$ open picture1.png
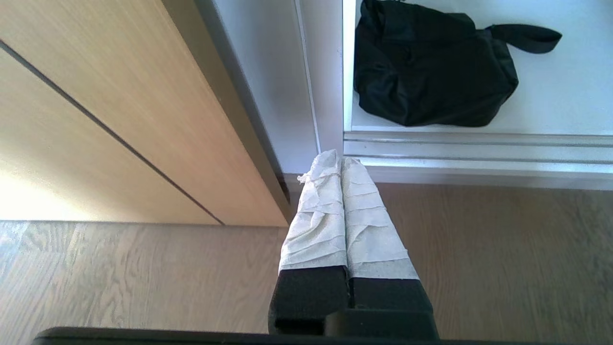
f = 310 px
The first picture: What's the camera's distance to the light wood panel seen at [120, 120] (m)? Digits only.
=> 0.344
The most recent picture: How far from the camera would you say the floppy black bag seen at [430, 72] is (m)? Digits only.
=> 0.721
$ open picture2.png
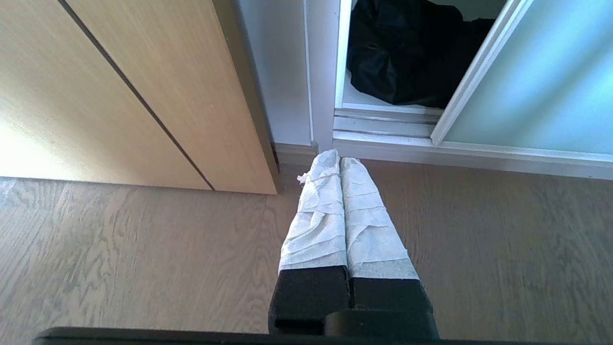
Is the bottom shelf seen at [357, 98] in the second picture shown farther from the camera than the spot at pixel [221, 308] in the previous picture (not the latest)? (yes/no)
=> yes
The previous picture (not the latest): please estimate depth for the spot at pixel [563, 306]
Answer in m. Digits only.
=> 0.625
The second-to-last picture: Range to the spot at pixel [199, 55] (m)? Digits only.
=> 0.265
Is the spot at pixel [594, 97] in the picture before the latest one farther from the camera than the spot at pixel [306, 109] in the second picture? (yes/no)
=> yes
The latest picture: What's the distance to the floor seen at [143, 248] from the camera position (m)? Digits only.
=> 0.732
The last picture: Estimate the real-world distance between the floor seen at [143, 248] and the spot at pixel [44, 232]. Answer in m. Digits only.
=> 0.259
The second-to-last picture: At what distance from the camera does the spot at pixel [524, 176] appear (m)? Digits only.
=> 0.708
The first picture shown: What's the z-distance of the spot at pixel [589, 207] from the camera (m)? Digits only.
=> 0.705
